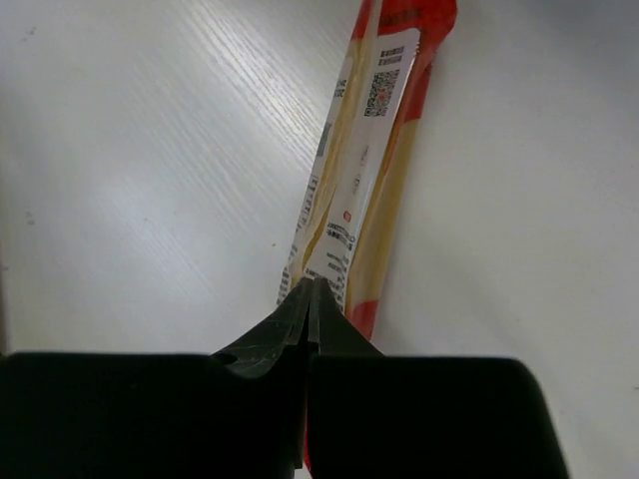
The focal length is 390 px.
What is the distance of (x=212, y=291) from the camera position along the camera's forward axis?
26.6 cm

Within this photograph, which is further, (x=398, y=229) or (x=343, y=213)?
(x=398, y=229)

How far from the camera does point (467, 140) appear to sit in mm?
250

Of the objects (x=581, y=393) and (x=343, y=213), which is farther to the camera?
(x=581, y=393)

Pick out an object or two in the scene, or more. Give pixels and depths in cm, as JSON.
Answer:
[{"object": "long red-edged spaghetti packet", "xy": [364, 180], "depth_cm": 19.9}]

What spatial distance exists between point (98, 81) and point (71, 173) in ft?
0.21

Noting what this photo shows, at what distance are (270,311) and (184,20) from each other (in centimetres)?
19.6

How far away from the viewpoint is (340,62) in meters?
0.25

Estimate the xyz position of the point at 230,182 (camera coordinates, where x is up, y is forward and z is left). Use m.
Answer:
(0.036, 0.257, 0.064)

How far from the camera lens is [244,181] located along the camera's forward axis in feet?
0.84

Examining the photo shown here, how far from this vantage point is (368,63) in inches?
8.26

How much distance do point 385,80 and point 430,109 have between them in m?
0.06

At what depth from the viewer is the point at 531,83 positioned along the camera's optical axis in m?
0.24

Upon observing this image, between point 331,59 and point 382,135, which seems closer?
point 382,135

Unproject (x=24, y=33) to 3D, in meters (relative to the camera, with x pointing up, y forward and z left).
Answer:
(0.129, 0.247, 0.194)

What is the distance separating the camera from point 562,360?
10.48 inches

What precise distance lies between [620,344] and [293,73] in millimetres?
284

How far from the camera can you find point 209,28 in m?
0.24
